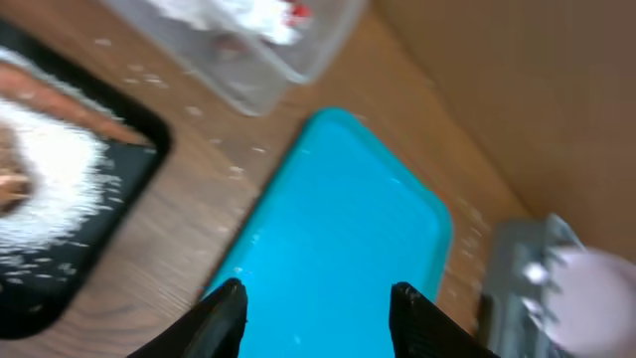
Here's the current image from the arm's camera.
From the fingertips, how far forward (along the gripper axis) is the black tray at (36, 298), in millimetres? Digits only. 107
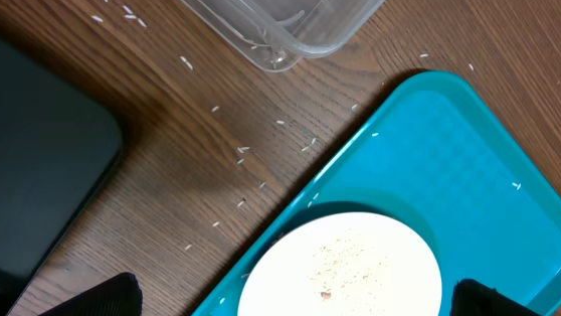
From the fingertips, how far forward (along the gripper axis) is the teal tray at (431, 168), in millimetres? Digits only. 196
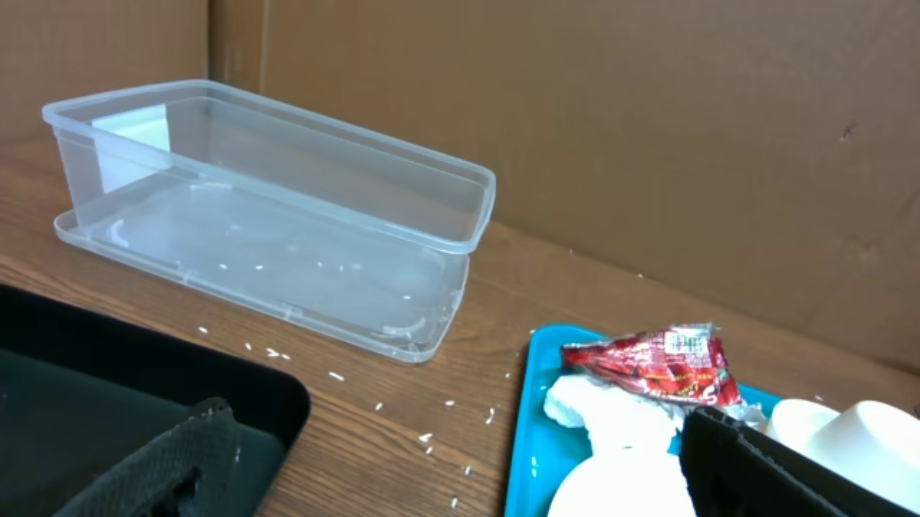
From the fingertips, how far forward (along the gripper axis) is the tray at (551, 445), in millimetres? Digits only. 158
